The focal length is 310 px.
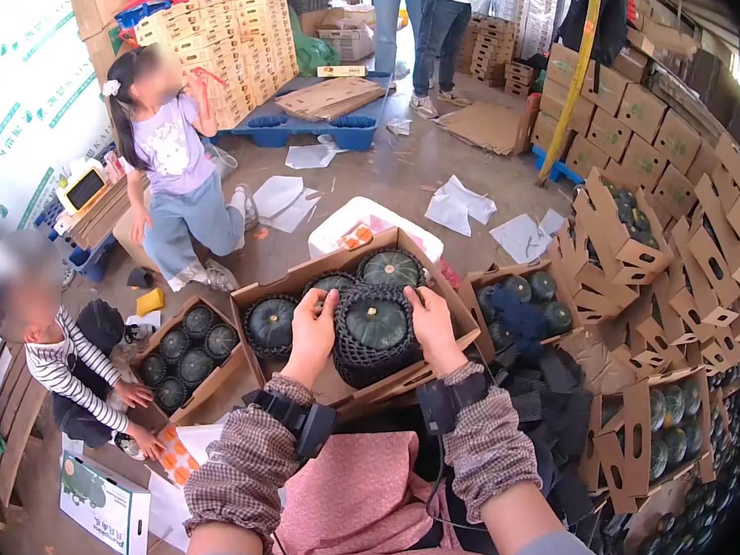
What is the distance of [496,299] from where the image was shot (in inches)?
31.51

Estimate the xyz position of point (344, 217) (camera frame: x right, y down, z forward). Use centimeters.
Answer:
(-8.8, -20.8, 103.7)

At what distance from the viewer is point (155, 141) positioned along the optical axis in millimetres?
685

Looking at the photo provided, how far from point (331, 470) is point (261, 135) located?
1.460m

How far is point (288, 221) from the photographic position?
3.781 feet

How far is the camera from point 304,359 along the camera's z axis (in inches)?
13.98

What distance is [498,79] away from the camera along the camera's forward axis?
228.0 cm

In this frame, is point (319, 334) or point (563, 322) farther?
point (563, 322)

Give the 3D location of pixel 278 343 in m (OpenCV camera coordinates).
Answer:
(-0.148, 0.109, 0.474)

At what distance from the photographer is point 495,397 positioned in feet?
1.131

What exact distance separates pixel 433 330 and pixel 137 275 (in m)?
1.111

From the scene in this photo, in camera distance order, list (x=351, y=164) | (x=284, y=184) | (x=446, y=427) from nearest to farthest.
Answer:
(x=446, y=427), (x=284, y=184), (x=351, y=164)

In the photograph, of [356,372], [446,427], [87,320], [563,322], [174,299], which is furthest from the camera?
[174,299]

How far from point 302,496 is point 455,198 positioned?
4.025 ft

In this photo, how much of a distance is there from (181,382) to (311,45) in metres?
2.430

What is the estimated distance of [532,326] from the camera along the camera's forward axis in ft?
2.454

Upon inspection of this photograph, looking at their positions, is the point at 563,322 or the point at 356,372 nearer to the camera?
the point at 356,372

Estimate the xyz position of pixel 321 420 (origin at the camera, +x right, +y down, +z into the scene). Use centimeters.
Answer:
(-5.3, 16.7, 32.3)

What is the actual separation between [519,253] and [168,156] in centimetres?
131.2

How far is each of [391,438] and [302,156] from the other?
1.375m

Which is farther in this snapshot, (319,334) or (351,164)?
(351,164)

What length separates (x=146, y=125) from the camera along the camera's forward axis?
0.640 m

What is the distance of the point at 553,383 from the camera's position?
61.4 cm
